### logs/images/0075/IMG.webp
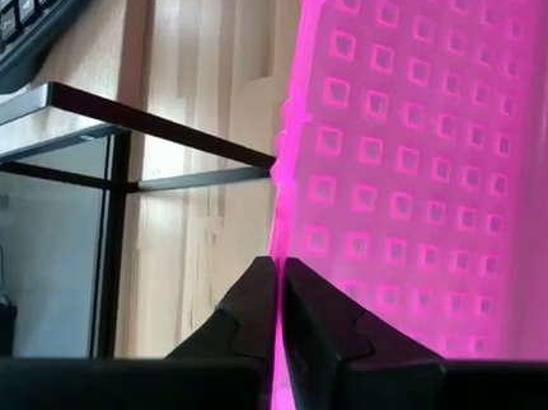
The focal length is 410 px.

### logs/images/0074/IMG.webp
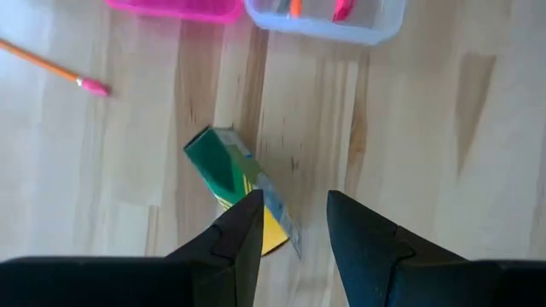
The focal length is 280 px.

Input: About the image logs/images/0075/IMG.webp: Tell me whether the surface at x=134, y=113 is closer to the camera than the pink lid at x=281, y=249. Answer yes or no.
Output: no
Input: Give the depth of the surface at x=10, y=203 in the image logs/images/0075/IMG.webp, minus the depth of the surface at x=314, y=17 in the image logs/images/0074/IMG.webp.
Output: 169.3 cm
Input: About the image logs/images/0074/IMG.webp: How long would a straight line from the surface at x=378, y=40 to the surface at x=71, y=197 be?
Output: 33.3 cm
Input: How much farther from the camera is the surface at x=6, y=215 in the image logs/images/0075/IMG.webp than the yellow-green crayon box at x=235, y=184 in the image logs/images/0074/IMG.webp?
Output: 177.1 cm
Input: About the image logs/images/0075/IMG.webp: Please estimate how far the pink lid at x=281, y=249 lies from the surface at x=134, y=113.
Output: 12.5 cm
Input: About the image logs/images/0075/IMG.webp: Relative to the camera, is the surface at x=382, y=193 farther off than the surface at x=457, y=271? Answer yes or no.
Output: no
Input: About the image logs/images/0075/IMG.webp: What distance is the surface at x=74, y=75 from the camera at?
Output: 21.9 cm
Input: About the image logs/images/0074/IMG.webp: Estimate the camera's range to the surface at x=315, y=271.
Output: 27.0 cm
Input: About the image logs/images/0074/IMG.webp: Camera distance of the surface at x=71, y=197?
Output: 27.7 cm
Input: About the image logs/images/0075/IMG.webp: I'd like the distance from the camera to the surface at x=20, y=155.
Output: 26.3 cm
